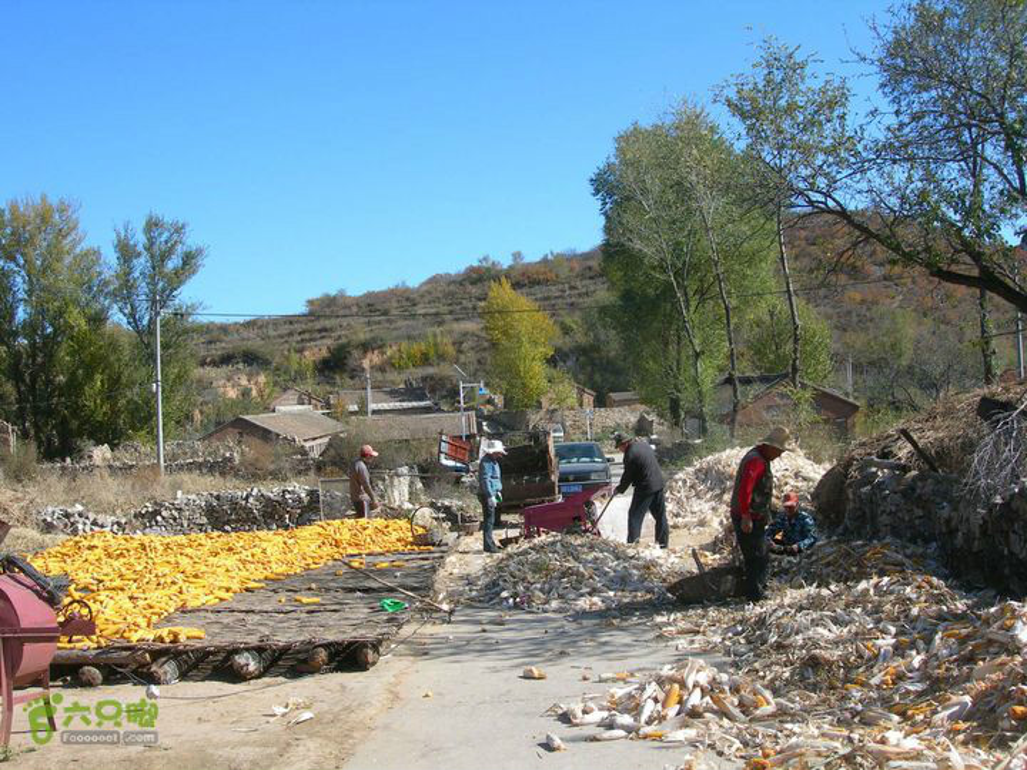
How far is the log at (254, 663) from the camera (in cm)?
795.7
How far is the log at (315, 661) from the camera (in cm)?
814.8
